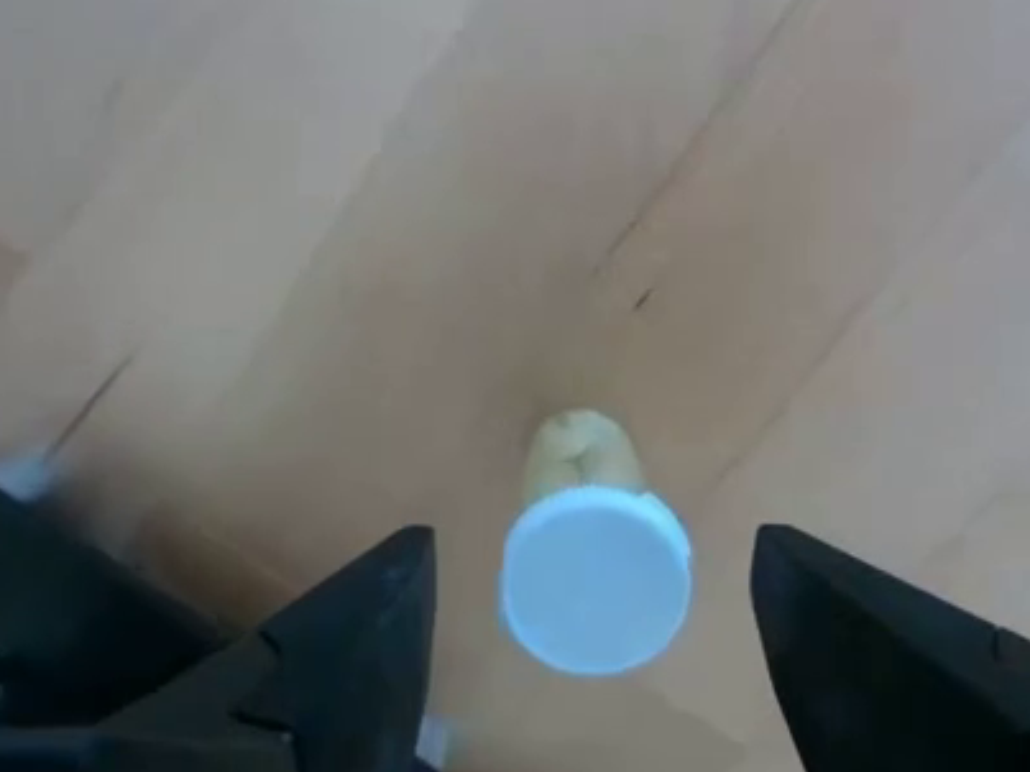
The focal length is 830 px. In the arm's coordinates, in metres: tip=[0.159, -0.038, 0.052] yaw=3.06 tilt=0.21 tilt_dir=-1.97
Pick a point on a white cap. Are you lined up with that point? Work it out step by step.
White cap: at (596, 548)
Where the gripper would land: (585, 567)
Gap right in the picture ≈ 0.001 m
Gap up in the picture ≈ 0.003 m
Picture right, in the arm's axes = (cos(yaw), sin(yaw)) = (cos(3.06), sin(3.06)) = (-0.997, 0.082)
Picture up, in the arm's axes = (-sin(yaw), cos(yaw)) = (-0.082, -0.997)
Move = gap right × picture right + gap up × picture up = 0.001 × (-0.997, 0.082) + 0.003 × (-0.082, -0.997) = (-0.001, -0.003) m
New position = tip + move = (0.159, -0.038) + (-0.001, -0.003) = (0.158, -0.041) m
Distance to move = √((-0.001)² + (-0.003)²) = 0.003 m
Lined up (within 0.02 m)? 0.003 < 0.02, so yes
